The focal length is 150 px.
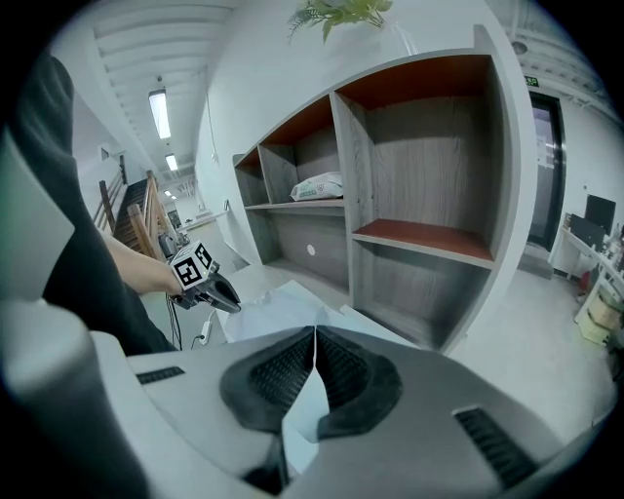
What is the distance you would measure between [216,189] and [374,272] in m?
2.135

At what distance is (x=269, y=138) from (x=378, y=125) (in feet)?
1.003

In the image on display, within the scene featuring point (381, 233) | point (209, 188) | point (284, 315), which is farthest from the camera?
point (209, 188)

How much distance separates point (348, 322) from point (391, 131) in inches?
19.70

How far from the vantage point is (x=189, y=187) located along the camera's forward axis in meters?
3.328

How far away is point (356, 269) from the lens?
1.107 feet

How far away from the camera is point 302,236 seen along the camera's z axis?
65.4 cm

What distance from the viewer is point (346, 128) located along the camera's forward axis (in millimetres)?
216

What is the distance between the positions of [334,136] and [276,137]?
17.6 cm

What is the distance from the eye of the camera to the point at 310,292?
1.823 ft

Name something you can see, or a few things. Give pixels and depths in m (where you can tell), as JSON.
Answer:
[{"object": "sleeve", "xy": [283, 308], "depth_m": 0.495}, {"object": "plant", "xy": [342, 9]}]

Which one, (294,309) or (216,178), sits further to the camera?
(216,178)

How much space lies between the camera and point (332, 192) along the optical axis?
1.010 ft

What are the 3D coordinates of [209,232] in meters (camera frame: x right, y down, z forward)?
(-0.870, -0.162, 1.065)

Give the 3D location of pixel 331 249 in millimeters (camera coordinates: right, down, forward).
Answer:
(68, -11, 548)

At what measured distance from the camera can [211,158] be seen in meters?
1.406

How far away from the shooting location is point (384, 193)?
0.320 m

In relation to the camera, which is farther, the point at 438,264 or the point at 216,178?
the point at 216,178
